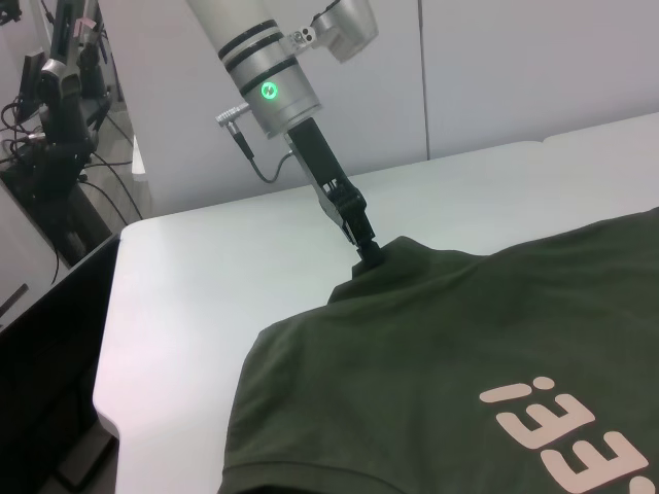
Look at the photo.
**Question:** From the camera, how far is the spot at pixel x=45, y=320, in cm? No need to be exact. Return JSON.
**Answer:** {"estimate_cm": 69}

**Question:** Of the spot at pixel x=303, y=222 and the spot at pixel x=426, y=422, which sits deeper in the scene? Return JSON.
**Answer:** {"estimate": "spot at pixel x=303, y=222"}

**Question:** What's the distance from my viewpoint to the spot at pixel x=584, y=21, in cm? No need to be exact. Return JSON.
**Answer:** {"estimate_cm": 89}

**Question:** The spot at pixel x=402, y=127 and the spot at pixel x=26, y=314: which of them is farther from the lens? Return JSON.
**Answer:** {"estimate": "spot at pixel x=402, y=127"}

